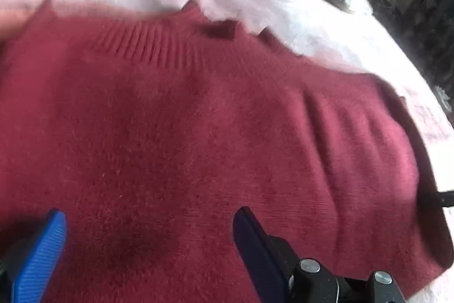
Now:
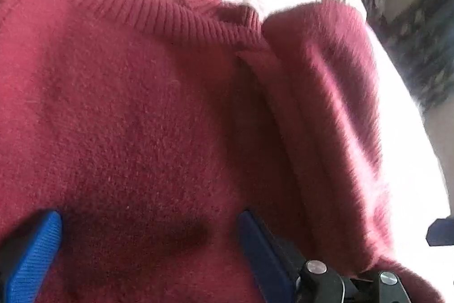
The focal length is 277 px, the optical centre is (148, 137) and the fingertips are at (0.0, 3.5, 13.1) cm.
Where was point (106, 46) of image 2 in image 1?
[99, 74]
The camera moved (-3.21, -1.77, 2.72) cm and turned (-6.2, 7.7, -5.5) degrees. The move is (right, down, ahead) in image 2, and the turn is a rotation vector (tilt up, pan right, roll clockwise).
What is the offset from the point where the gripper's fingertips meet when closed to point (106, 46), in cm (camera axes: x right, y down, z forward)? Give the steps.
Match in image 1: (99, 74)
Lens distortion: small
Without the rotation = (99, 74) rotated by (6.2, -7.7, 5.5) degrees = (65, 32)
Parallax in x = 65 - 106 = -41 px
Pixels from centre = 65 - 148 = -83 px
Depth = (focal length * move right - pixels from centre * move ahead) / parallax = (277 * (-3.21) - (-83) * 2.72) / (-41) = (-889.17 - (-225.76)) / (-41) = -663.41 / (-41) = 16.2 cm
Right of the camera ~ -2.5 cm
Down from the camera ~ -5.5 cm
From the fingertips = (right, down, depth) - fingertips = (-2.5, -5.5, 16.2) - (0.0, 3.5, 13.1) = (-2.5, -9.0, 3.1) cm
Between the fingers? no
